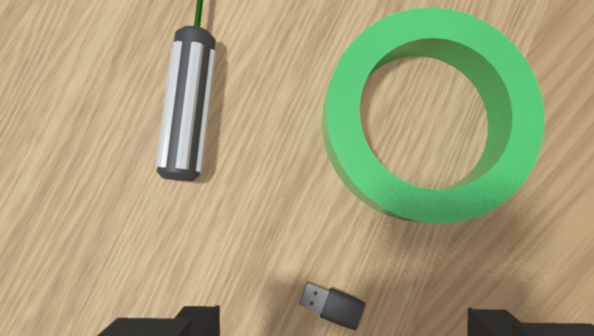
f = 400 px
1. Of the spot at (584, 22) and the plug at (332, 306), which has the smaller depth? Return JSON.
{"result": "plug at (332, 306)"}
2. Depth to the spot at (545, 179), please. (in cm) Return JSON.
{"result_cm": 22.0}
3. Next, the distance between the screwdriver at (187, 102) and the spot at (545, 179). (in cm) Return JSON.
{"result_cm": 19.5}
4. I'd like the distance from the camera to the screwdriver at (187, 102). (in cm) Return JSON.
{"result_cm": 19.4}
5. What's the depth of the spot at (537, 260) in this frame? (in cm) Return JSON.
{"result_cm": 21.5}
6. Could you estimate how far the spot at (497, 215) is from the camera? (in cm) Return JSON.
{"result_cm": 21.7}
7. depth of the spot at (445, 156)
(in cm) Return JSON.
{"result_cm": 21.9}
